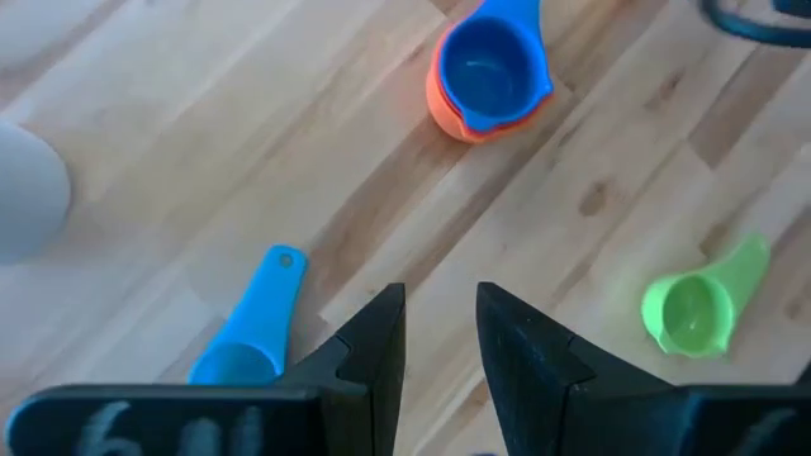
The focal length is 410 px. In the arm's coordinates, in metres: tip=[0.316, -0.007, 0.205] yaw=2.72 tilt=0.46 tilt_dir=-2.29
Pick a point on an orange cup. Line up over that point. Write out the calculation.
Orange cup: pixel (446, 113)
Going straight down, the gripper lands at: (383, 280)
Error right in the image ≈ 0.040 m
Error up in the image ≈ 0.118 m
Image right, in the arm's axes = (cos(yaw), sin(yaw)) = (cos(2.72), sin(2.72)) = (-0.912, 0.409)
Image up, in the arm's axes = (-sin(yaw), cos(yaw)) = (-0.409, -0.912)
Move = error right × image right + error up × image up = 0.040 × (-0.912, 0.409) + 0.118 × (-0.409, -0.912) = (-0.085, -0.091) m
Goal = tip + move = (0.316, -0.007) + (-0.085, -0.091) = (0.231, -0.098) m
Length of the move = √((-0.085)² + (-0.091)²) = 0.125 m
Lined up before moving (within 0.02 m)? 0.125 ≥ 0.02, so no
